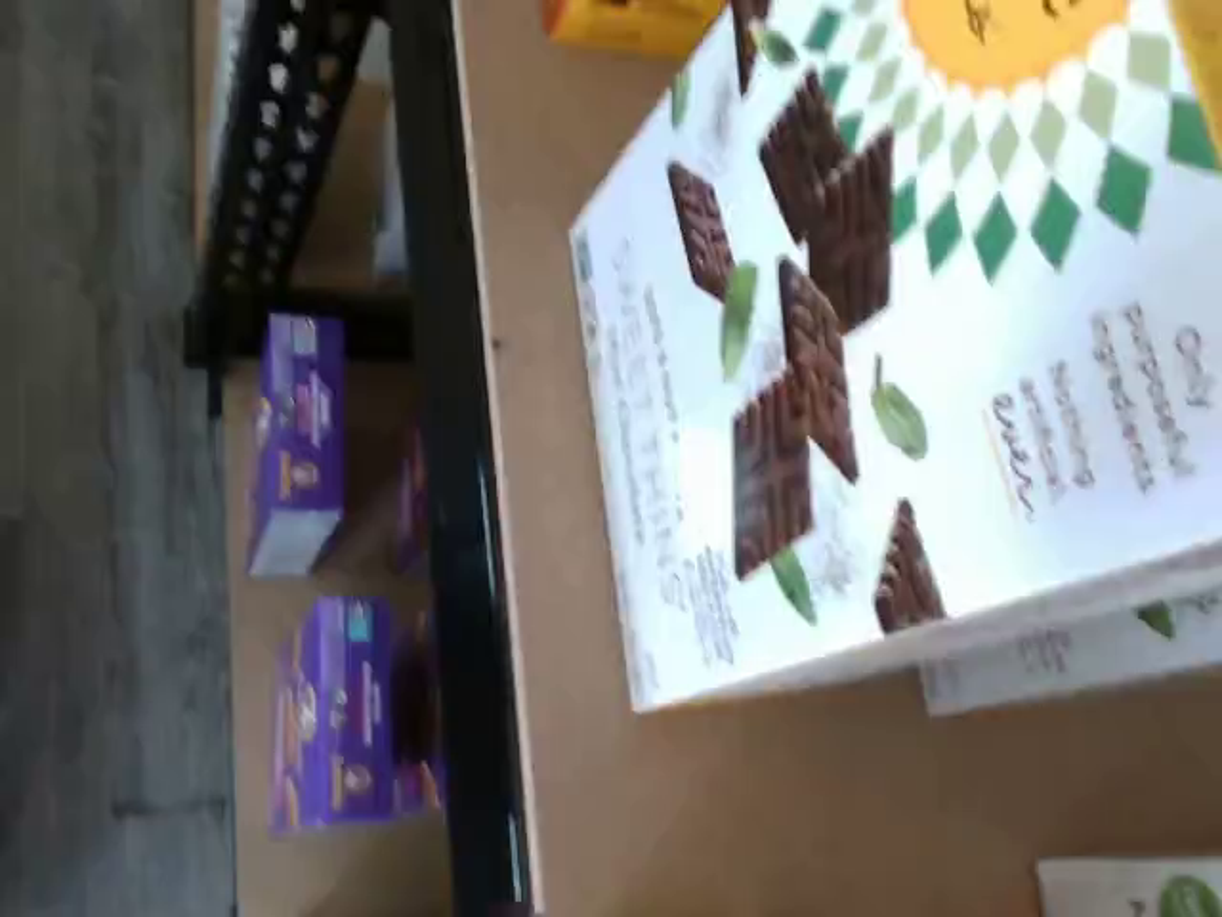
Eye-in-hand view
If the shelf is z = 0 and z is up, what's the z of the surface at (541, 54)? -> Its height is 0.000 meters.
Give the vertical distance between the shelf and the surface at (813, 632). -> Its height is 0.091 meters.
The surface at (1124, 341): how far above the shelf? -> Its height is 0.175 meters.
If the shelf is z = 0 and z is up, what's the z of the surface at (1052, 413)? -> It's 0.161 meters up.
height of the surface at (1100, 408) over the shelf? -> It's 0.168 meters up.
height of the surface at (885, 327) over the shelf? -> It's 0.131 meters up.
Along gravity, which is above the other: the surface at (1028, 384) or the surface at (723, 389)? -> It's the surface at (1028, 384).
